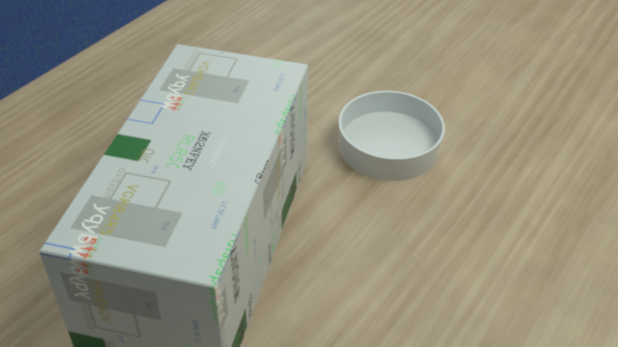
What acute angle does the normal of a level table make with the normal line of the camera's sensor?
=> 46 degrees.
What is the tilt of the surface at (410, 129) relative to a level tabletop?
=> 0 degrees.
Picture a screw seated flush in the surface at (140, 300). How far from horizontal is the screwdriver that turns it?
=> 0 degrees.
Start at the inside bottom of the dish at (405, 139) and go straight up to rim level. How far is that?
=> 1.9 centimeters.
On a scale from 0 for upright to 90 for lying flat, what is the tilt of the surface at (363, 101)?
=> 2 degrees.
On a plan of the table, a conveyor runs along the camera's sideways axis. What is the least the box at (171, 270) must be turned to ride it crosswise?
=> 13 degrees.
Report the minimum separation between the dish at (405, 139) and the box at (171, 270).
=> 2.8 centimeters.
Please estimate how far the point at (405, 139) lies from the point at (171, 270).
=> 26.2 centimeters.
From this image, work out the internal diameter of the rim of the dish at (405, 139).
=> 7.7 centimeters.
